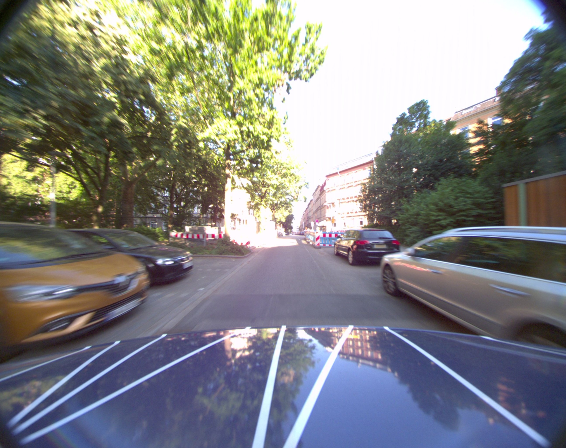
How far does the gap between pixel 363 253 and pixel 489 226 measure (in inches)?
286

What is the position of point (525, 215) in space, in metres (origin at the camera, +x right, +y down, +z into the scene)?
(8.16, -0.35, 6.70)

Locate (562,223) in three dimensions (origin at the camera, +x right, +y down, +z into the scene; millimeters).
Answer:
(8165, -68, 5833)

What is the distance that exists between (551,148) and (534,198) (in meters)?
6.06

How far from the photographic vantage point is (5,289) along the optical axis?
7.33 feet

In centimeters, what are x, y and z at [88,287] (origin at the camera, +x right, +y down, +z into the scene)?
(-265, 82, 270)

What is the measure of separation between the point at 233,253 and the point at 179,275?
481 centimetres

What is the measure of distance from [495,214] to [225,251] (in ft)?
40.4

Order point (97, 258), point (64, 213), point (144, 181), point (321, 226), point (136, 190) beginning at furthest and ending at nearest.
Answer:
point (321, 226) → point (136, 190) → point (144, 181) → point (64, 213) → point (97, 258)

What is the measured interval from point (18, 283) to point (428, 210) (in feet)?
47.9

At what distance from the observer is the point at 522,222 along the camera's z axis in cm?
677

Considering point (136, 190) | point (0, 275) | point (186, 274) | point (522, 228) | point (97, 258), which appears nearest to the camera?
point (0, 275)

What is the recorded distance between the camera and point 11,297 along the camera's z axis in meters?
2.19

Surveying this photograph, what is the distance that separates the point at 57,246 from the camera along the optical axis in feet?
11.3

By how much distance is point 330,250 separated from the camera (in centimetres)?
1306

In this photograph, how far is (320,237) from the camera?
13701 millimetres

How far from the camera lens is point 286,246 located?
1536 cm

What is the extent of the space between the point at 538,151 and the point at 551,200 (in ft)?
19.9

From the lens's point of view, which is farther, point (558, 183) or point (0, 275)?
point (558, 183)

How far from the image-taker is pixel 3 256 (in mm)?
2652

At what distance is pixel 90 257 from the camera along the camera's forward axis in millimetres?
3524

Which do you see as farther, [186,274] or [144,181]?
[144,181]

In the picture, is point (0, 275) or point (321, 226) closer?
point (0, 275)
